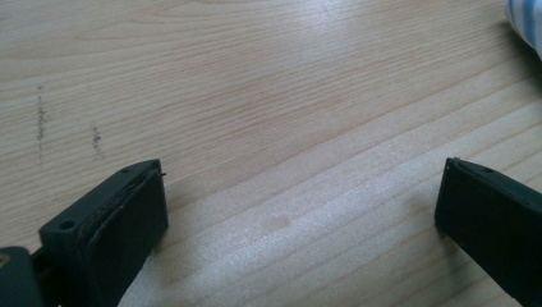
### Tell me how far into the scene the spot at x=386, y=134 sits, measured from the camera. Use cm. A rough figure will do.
~11 centimeters

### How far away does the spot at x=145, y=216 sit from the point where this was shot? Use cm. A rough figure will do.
~7 centimeters

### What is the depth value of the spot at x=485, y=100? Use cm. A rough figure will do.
~12 centimeters

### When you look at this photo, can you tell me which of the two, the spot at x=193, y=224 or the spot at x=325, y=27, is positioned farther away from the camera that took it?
The spot at x=325, y=27

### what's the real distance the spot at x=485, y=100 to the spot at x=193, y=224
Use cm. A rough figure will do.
~13 centimeters

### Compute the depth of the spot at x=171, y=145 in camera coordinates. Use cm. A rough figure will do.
~11 centimeters

